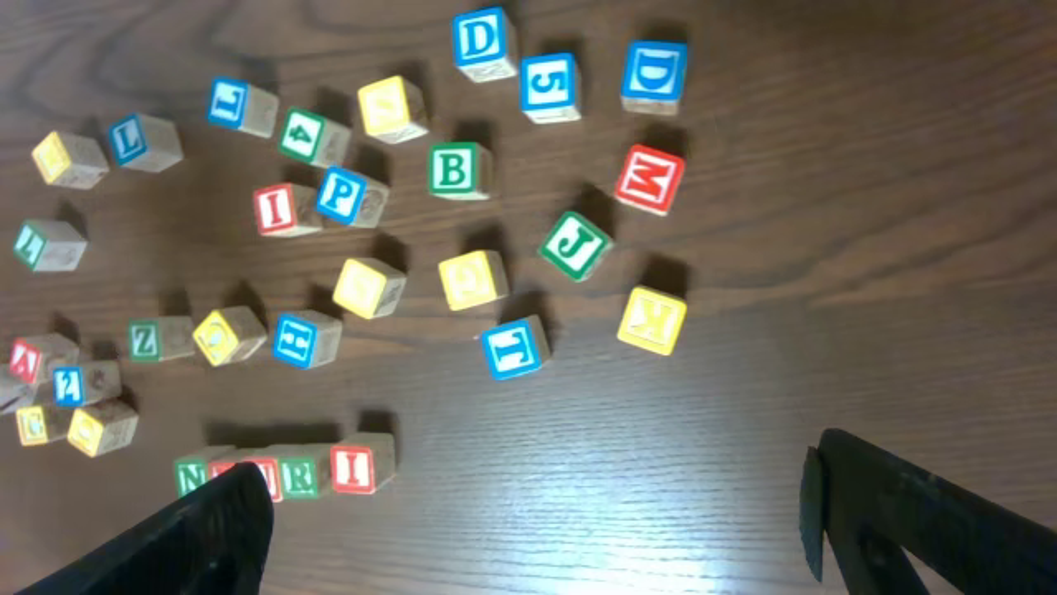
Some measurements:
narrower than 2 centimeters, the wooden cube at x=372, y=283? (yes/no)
No.
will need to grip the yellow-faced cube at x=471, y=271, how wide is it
Approximately 3.6 centimeters.
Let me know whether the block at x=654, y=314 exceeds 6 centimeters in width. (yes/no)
No.
